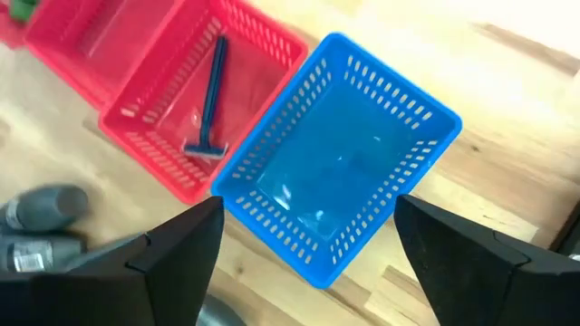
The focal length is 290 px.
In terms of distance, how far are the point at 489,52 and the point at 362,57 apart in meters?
0.122

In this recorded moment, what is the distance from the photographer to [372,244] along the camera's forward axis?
0.839 feet

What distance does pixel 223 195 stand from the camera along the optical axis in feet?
0.738

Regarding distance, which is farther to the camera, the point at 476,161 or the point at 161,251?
the point at 476,161

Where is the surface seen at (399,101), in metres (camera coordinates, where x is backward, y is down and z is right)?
(-0.220, -0.046, 0.082)

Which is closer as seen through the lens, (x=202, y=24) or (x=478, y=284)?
(x=478, y=284)

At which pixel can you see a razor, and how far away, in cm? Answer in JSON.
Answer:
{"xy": [210, 95], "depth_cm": 26.9}

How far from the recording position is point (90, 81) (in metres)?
0.283

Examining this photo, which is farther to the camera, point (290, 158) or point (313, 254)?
point (290, 158)

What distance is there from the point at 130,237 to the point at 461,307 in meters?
0.293

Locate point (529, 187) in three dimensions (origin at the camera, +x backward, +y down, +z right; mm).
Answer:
(-233, 19, 192)

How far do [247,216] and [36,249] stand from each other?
0.750 ft

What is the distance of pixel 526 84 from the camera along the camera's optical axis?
0.236m

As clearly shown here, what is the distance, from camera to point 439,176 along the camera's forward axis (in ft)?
0.809

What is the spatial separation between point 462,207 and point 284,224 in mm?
149

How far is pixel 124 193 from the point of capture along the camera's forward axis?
0.301m

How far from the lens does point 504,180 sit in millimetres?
237

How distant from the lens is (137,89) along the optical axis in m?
0.251

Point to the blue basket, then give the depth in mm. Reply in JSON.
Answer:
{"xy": [335, 171], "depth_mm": 262}
